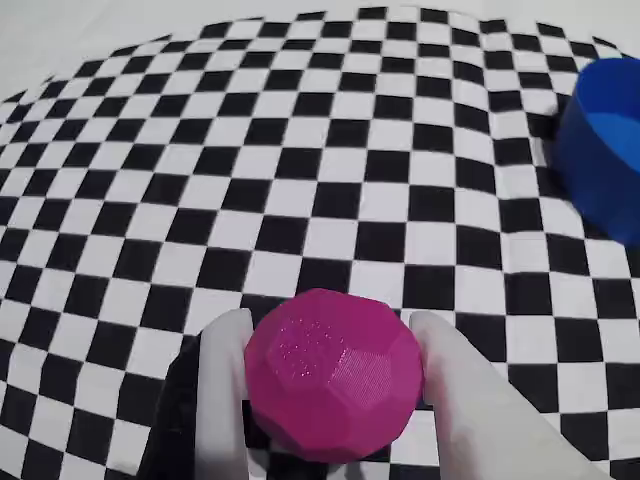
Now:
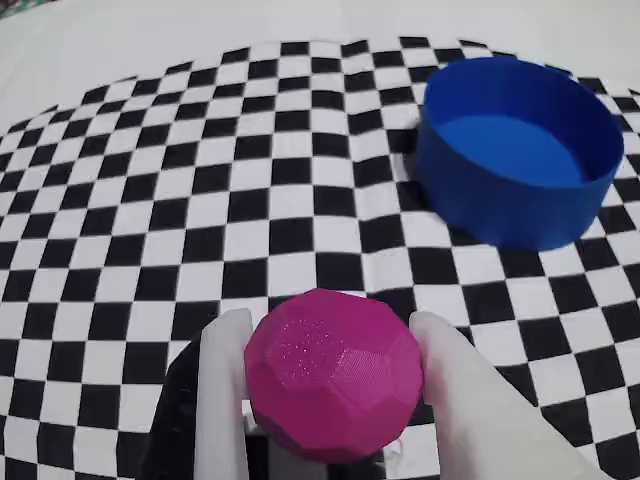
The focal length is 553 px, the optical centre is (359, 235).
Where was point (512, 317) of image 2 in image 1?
[634, 316]
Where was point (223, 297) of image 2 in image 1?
[356, 258]
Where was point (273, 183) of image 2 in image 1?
[414, 148]
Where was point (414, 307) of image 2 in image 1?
[548, 293]
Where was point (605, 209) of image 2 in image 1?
out of view
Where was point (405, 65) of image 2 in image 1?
[543, 51]
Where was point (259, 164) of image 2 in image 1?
[400, 126]
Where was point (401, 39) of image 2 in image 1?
[538, 25]
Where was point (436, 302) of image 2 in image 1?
[568, 291]
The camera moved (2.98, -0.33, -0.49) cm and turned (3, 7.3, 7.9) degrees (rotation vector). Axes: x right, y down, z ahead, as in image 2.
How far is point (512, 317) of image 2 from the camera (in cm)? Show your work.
Match in image 1: (634, 316)
Lens distortion: too large to triangulate
Depth by eye ≈ 21.5 cm
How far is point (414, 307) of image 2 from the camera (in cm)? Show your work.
Match in image 1: (548, 293)
Lens distortion: too large to triangulate
Depth by eye ≈ 21.8 cm
